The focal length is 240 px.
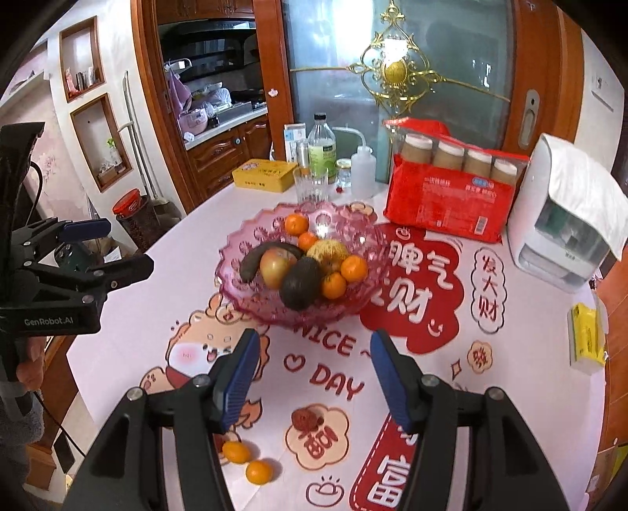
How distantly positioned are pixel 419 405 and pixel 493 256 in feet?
1.690

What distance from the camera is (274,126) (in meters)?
0.665

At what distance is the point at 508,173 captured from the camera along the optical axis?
0.335 meters

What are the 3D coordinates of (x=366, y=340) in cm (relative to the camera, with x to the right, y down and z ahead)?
(7.6, 10.3, 33.7)

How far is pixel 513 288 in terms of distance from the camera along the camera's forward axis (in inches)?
14.33

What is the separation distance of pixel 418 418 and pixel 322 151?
0.611m

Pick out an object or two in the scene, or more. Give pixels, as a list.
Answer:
- pink glass bowl (236, 271)

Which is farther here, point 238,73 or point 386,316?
point 238,73

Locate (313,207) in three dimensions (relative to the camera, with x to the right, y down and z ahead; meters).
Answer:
(-0.003, -0.124, 0.460)

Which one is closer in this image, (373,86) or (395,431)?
(395,431)

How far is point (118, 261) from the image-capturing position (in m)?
0.118

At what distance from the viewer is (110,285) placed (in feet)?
0.352

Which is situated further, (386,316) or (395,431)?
(386,316)

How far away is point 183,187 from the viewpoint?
1.182 metres

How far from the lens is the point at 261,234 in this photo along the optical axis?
444 mm

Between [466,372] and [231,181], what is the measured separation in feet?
5.636

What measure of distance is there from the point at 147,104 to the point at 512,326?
5.315ft

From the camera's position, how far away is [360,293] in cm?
32.9
